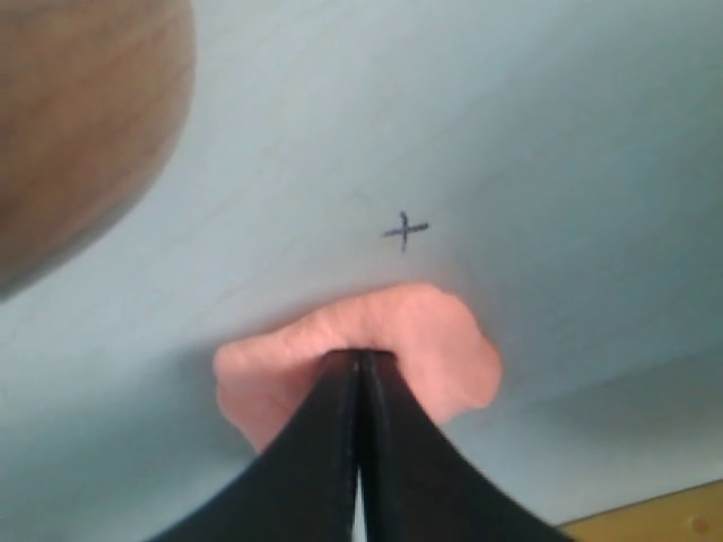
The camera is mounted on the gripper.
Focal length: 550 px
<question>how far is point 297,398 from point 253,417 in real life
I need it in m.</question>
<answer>~0.012 meters.</answer>
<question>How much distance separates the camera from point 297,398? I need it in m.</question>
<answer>~0.118 meters.</answer>
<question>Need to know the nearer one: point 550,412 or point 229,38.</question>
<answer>Point 229,38.</answer>
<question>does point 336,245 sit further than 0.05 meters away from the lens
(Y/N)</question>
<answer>Y.</answer>
